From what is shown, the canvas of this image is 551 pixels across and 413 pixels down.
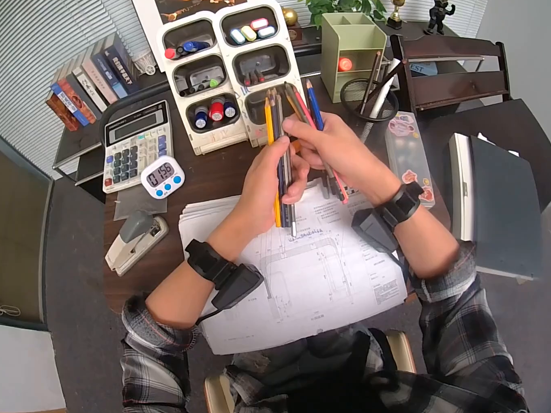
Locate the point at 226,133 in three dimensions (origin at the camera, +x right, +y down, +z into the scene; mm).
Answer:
(-79, -119, 387)

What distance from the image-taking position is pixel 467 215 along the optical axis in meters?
0.388

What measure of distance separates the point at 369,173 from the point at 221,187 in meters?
0.225

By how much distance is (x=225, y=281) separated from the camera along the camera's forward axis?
0.291 m

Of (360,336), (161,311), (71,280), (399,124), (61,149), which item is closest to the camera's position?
(161,311)

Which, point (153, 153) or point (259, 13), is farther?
point (153, 153)

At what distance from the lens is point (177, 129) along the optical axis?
0.432 meters

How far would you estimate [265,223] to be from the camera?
30.3 centimetres

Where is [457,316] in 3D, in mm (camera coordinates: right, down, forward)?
(233, 145, 232)

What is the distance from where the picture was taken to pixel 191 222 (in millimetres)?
344

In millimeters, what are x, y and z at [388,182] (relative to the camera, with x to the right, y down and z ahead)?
(137, -26, 278)

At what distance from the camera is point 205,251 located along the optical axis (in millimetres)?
283

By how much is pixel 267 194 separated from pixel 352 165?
0.105m

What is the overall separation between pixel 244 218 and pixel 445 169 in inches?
20.25

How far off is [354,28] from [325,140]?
0.221 meters

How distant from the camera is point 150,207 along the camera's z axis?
375 mm

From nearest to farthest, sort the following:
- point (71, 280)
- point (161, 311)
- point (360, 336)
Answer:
point (161, 311) → point (360, 336) → point (71, 280)

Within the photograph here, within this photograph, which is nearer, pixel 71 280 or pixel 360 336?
pixel 360 336

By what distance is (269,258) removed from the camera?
0.330m

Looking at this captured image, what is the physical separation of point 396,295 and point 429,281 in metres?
0.056

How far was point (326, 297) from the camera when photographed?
0.312m

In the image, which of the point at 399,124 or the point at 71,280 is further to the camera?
the point at 71,280

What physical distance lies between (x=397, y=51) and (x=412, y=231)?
0.469 m
